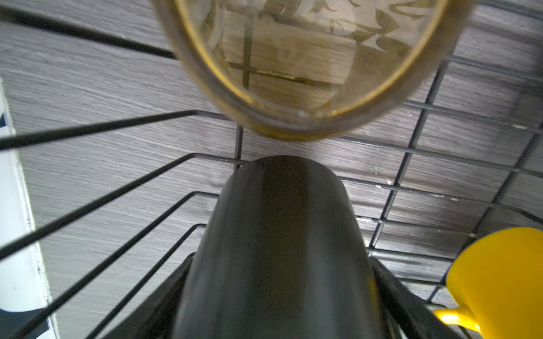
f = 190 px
The forward distance from the fingertips along the approach axis to the yellow mug at 495,278 is 19 mm.
The end effector points straight at the yellow mug at 495,278 after shifting 149 mm to the right and 36 mm down.
